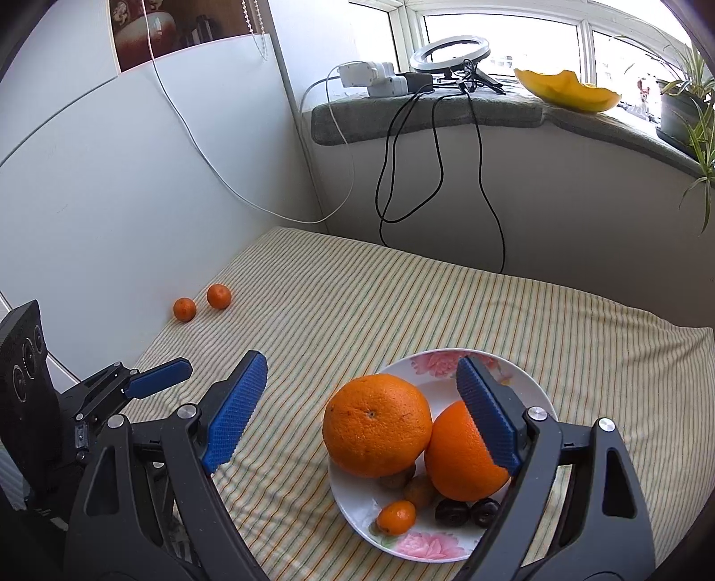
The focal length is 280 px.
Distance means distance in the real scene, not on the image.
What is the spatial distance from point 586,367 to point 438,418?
18.0cm

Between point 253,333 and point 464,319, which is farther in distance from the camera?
point 253,333

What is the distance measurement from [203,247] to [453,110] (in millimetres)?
456

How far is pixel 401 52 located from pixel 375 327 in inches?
43.56

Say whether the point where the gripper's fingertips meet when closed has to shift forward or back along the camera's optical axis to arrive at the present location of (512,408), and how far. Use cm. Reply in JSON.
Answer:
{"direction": "back", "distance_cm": 5.6}

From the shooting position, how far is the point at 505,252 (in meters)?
0.44

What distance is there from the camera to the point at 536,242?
39.4 centimetres

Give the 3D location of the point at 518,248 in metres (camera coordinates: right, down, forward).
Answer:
(0.277, -0.059, 0.423)

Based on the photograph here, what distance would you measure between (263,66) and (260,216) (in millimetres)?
310

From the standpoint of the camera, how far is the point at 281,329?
32.6 cm

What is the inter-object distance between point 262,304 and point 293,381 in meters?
0.14

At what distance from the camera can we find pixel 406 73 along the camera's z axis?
383mm

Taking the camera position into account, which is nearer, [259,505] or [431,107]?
[259,505]

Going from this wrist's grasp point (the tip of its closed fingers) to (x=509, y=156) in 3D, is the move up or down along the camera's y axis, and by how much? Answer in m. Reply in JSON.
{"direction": "up", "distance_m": 0.221}

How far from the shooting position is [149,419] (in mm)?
242

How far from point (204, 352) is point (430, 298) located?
29.7cm

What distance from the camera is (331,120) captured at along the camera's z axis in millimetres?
452

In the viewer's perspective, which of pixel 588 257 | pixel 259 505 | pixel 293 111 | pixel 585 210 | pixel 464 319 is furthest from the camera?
pixel 293 111

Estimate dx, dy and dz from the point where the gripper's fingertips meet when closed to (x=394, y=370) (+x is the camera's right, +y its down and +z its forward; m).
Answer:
(0.028, 0.039, 0.096)

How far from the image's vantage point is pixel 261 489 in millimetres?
180

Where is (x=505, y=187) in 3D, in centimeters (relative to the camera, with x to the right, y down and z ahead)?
(22.6, -14.7, 36.7)

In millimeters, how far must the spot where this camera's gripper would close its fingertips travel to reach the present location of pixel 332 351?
166

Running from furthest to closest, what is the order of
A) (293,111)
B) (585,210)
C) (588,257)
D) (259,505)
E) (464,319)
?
(293,111) → (588,257) → (585,210) → (464,319) → (259,505)

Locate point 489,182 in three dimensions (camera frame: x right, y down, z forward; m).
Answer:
(0.201, -0.155, 0.376)

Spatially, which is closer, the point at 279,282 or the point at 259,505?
the point at 259,505

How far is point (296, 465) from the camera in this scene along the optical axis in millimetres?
198

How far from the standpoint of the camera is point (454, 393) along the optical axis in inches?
8.44
